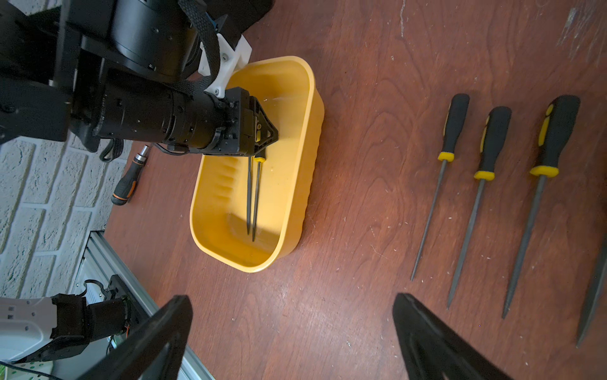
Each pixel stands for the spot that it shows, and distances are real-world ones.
| Euclidean the spot at pixel 293,272–the spot at pixel 47,275 | 73.8 centimeters |
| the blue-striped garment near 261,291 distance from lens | blue-striped garment not visible |
| distance from camera to the laid-out files near 490,147 | 18.5 centimeters |
| farther from camera (the spot at pixel 219,296 vs the spot at pixel 490,81) | the spot at pixel 219,296 |
